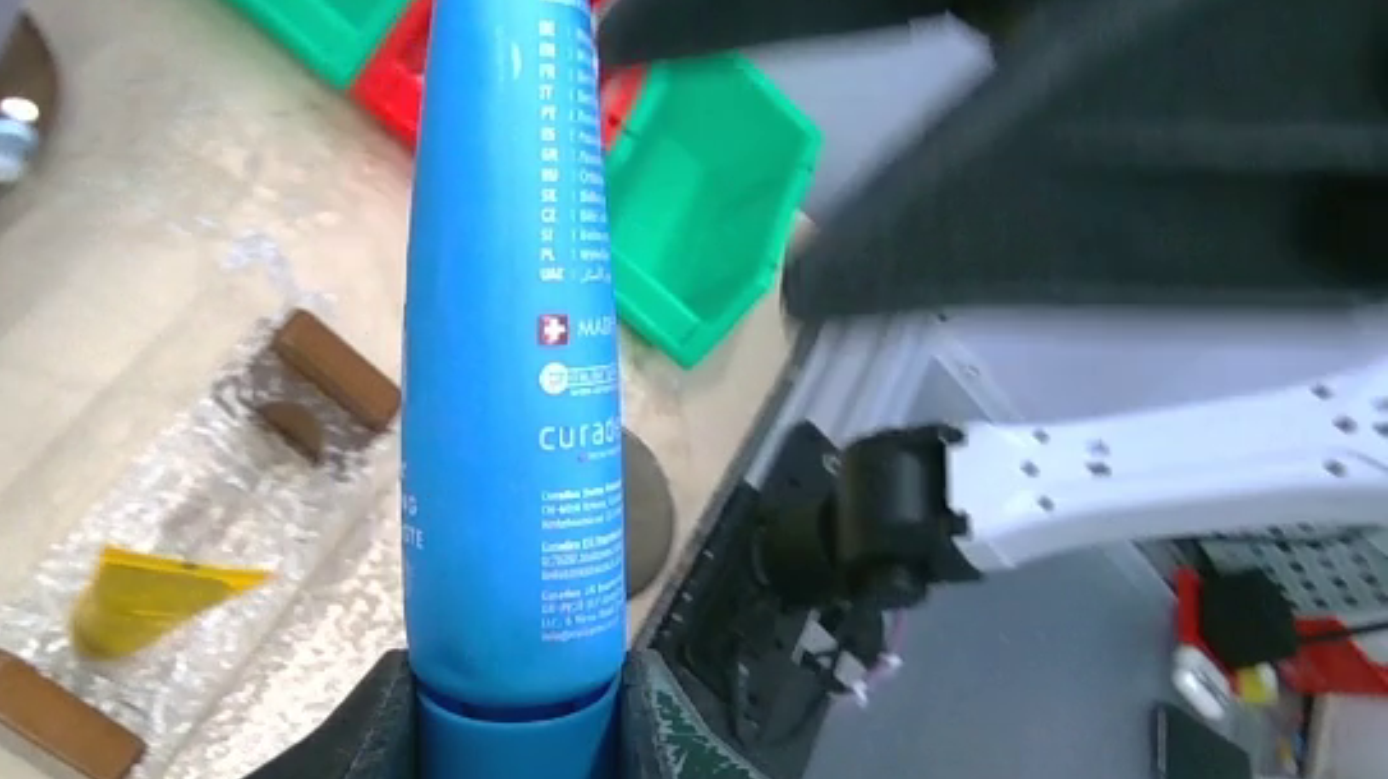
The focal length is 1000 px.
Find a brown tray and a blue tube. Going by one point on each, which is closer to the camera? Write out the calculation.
Brown tray: pixel (26, 75), depth ≈ 41.4 cm
Blue tube: pixel (509, 466), depth ≈ 11.6 cm
Depths: 11.6 < 41.4
Closer: blue tube
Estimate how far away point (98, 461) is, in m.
0.420
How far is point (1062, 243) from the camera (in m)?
0.123
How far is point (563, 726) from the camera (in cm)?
12.4
